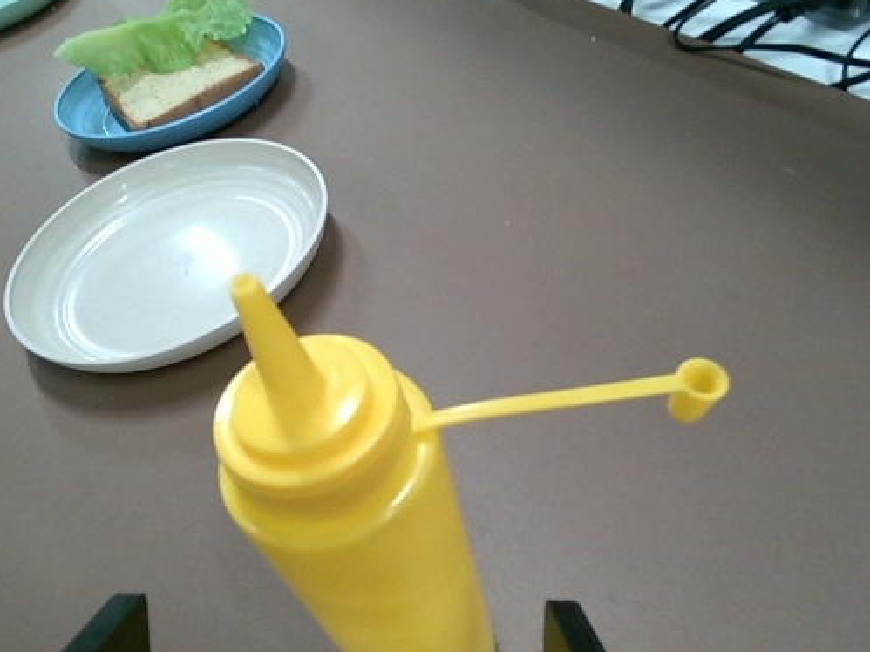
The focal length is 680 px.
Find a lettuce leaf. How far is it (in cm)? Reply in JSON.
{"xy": [201, 13], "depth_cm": 57.5}
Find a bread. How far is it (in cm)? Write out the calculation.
Location: (150, 100)
Edge pixels: (112, 107), (253, 60)
Size in the image = √((253 − 112)² + (107 − 60)²) = 149 px
Physical size ≈ 11.9 cm
Depth = focal length × physical size / size in the image = 680 × 11.9 / 149 = 54.3 cm
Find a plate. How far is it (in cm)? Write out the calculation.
Location: (119, 286)
Edge pixels: (15, 334), (323, 179)
Size in the image = √((323 − 15)² + (334 − 179)²) = 345 px
Physical size ≈ 19.6 cm
Depth = focal length × physical size / size in the image = 680 × 19.6 / 345 = 38.6 cm
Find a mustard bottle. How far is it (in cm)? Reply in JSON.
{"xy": [335, 483], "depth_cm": 11.9}
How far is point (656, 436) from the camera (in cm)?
27.9
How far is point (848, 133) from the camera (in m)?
0.381
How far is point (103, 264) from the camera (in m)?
0.425
